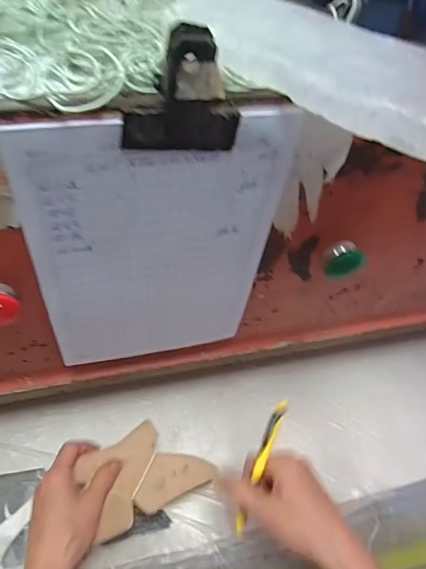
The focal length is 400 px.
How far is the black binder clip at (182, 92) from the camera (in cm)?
23.9
